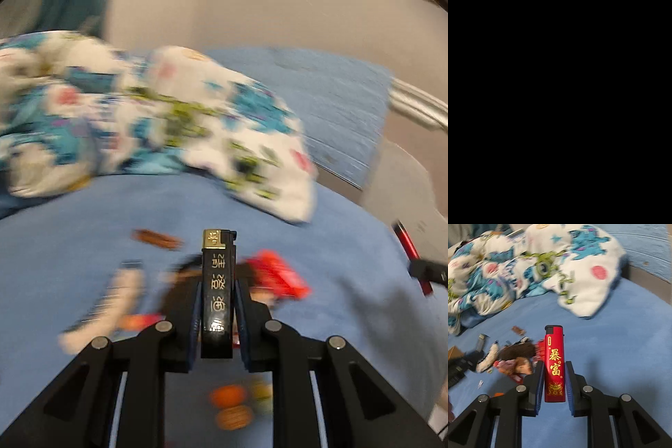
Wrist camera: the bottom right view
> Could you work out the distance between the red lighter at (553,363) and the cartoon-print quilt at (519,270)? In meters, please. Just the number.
0.660
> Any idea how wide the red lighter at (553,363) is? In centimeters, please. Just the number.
1.9
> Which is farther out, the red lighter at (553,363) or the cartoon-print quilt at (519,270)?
cartoon-print quilt
